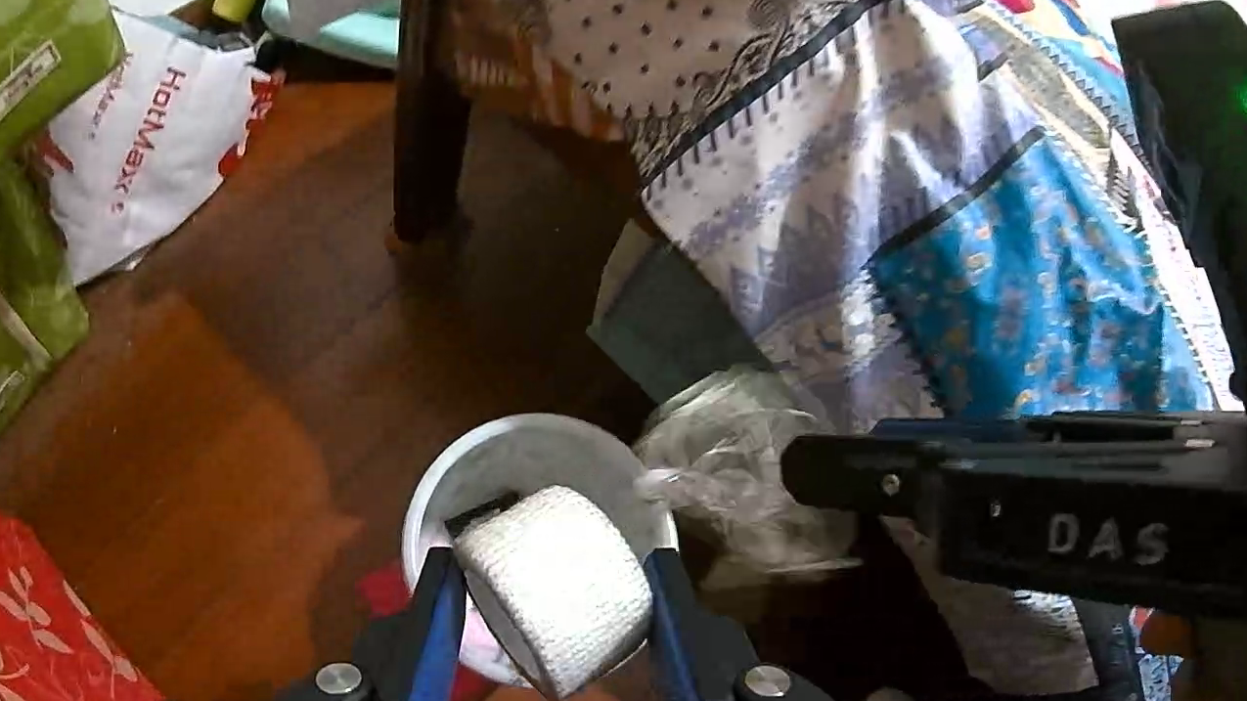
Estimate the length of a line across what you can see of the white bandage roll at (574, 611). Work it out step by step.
Actual size ≈ 3.4 cm
Edges: (508, 509), (611, 667)
Apparent size = √((611 - 508)² + (667 - 509)²) = 189 px
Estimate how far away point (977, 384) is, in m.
0.26
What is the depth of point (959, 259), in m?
0.24
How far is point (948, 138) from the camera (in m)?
0.23
